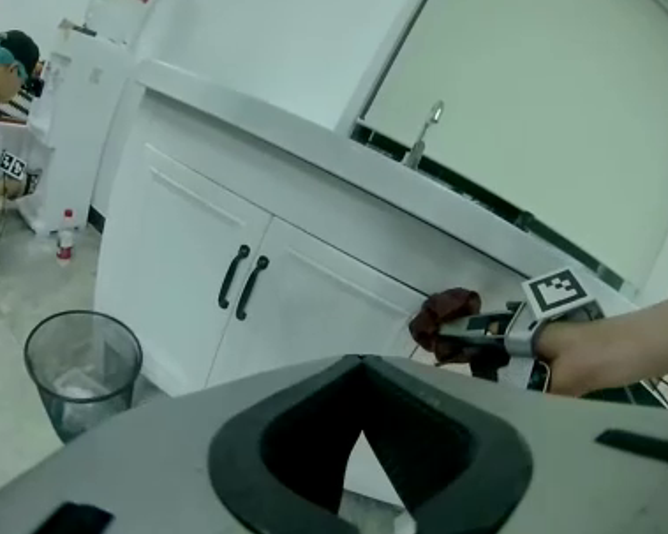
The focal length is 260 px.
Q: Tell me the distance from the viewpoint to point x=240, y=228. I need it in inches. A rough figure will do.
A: Close to 16 in.
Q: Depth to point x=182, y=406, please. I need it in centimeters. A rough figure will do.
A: 7 cm, roughly.
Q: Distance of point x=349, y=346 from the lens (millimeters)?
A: Approximately 424 mm.
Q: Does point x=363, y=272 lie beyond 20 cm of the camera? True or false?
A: True.
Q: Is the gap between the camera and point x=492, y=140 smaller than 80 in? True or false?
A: True.
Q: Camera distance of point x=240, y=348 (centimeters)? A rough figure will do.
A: It's 47 cm away.
